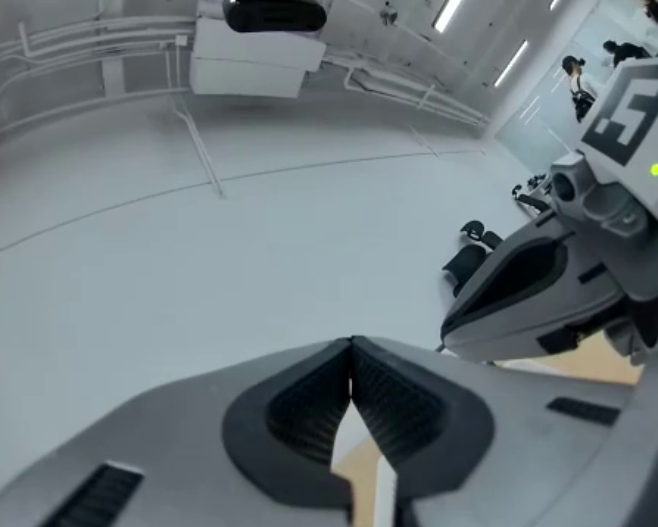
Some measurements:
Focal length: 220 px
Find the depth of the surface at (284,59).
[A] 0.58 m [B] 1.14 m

[B]

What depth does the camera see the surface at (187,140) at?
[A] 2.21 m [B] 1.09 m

[B]

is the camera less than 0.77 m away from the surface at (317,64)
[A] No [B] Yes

[A]

